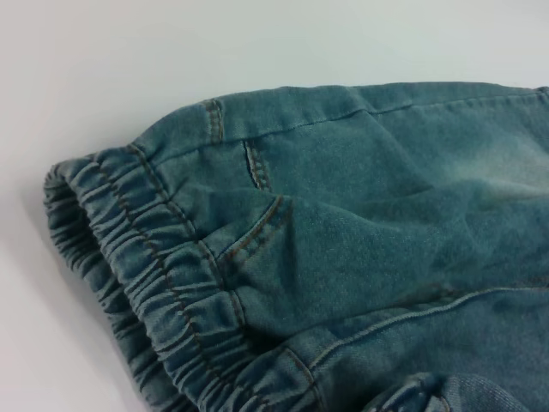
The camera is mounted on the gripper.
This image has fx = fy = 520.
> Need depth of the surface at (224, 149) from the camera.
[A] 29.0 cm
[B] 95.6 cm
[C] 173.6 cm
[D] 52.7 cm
A
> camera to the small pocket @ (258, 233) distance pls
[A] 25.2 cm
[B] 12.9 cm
A
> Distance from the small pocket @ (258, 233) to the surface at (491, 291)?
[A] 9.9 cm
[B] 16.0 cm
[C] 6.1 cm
B
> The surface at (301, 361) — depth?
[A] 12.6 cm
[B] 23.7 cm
B
